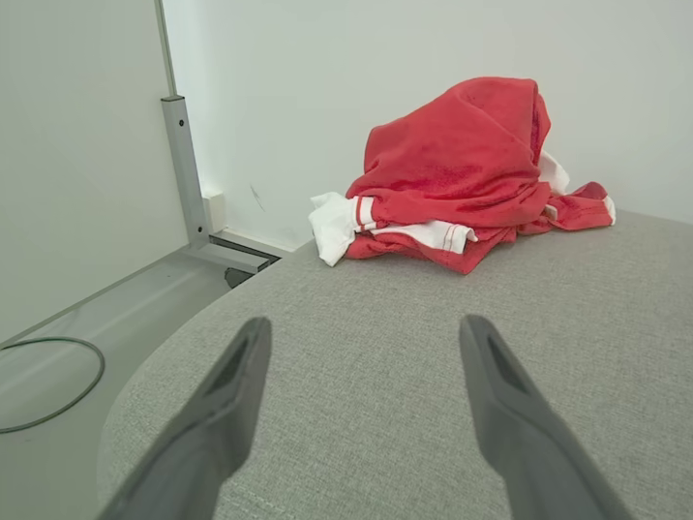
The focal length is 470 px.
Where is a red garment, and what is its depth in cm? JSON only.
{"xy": [451, 158], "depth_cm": 37.5}
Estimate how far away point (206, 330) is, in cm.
34.9
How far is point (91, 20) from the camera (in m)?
0.70
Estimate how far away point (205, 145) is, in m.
1.02
